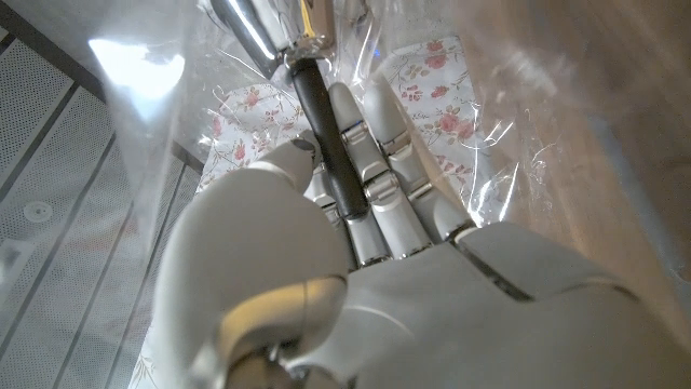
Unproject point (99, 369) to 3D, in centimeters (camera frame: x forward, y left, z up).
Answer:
(102.0, 101.7, -65.5)

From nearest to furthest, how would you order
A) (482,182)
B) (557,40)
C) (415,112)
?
(557,40), (482,182), (415,112)

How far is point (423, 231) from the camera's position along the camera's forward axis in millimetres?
99

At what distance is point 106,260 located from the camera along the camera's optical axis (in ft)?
3.559

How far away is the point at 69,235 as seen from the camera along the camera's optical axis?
3.181ft

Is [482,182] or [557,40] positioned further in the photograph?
[482,182]

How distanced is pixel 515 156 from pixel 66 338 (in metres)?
1.577

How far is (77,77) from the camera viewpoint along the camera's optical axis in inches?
40.63

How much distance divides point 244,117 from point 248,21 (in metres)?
0.882

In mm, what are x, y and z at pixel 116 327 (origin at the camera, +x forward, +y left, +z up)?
(1092, 1016, -531)

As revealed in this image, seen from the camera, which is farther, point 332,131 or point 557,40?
point 557,40

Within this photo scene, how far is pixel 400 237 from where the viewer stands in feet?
0.324

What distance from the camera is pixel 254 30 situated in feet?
0.362

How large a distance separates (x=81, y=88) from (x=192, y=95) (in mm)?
425

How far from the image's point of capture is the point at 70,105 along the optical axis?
1009 millimetres

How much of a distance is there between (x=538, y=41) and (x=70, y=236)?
1553 mm

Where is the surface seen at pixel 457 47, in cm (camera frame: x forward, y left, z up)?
(74.5, -36.3, 43.7)

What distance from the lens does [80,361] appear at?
968 mm

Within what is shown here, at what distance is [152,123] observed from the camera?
53.41 inches

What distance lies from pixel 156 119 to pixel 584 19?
1.702 meters

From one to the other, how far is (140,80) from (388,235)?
150.6 centimetres

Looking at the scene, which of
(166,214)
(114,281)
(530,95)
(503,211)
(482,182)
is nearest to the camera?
(530,95)

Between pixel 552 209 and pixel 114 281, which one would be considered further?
pixel 114 281
